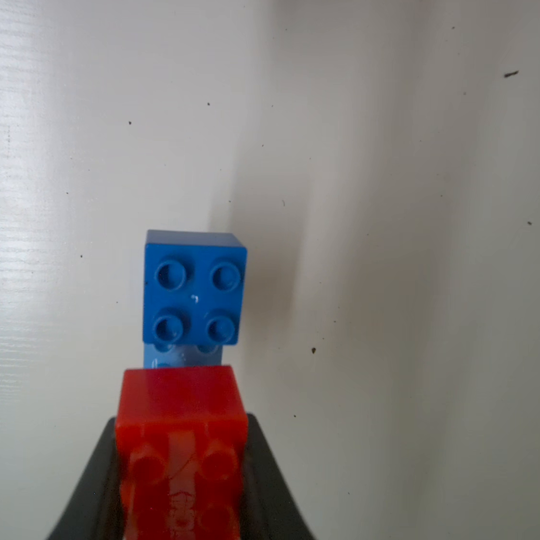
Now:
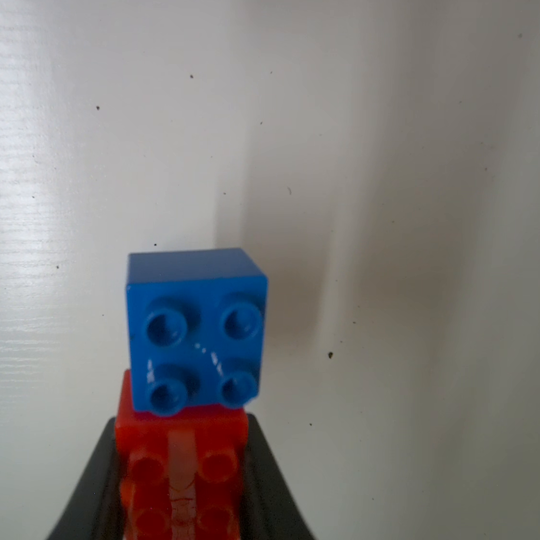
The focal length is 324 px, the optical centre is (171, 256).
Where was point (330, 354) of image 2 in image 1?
[314, 350]
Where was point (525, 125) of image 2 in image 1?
[463, 166]
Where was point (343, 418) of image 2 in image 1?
[319, 412]
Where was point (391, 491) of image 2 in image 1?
[361, 486]
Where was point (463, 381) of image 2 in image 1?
[422, 382]
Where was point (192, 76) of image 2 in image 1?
[206, 107]
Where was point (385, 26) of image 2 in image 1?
[356, 82]
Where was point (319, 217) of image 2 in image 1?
[303, 229]
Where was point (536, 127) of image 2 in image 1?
[472, 169]
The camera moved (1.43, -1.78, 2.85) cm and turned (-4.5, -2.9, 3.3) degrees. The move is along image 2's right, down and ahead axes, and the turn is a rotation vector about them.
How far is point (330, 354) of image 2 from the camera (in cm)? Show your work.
Same point in image 1: (314, 350)
Lens distortion: small, but non-square pixels can throw off triangulation
Depth by eye ~ 19.9 cm
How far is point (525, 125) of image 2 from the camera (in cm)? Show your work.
Same point in image 1: (463, 166)
Lens distortion: small, but non-square pixels can throw off triangulation
Depth by eye ~ 15.8 cm
